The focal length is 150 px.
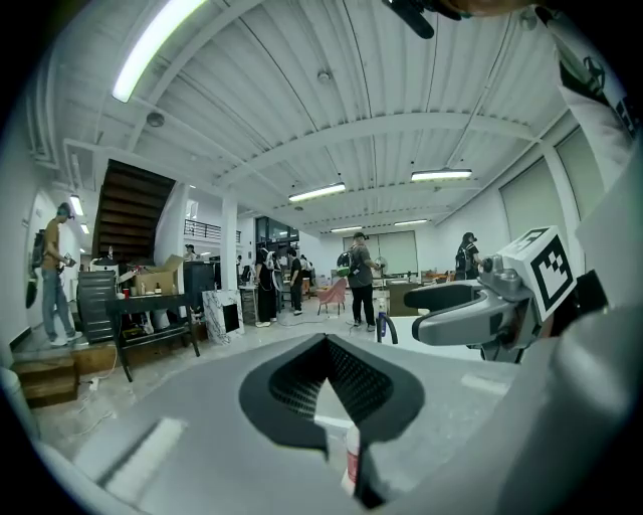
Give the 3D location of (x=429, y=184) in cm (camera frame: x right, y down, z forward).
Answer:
(236.3, -165.5, 276.8)

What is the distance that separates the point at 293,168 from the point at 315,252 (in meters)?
2.751

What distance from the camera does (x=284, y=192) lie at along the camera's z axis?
10.756 ft

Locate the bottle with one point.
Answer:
[353, 459]

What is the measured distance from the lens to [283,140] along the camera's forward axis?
1.783m

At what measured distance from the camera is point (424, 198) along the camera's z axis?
359.2 centimetres

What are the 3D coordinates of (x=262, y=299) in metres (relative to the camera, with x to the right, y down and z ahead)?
(-1.180, 0.789, 2.833)

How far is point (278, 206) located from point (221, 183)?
1774mm

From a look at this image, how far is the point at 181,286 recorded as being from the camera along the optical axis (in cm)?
183.1

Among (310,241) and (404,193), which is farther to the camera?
(310,241)

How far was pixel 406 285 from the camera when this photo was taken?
2.221 meters

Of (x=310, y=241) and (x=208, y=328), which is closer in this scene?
(x=208, y=328)

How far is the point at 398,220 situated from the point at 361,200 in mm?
1513

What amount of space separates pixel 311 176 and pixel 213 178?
1.873 meters

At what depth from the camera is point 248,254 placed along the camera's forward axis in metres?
4.873

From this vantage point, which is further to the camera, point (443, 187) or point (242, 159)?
point (443, 187)

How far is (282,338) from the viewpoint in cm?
217.7

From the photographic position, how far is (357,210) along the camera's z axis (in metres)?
4.444
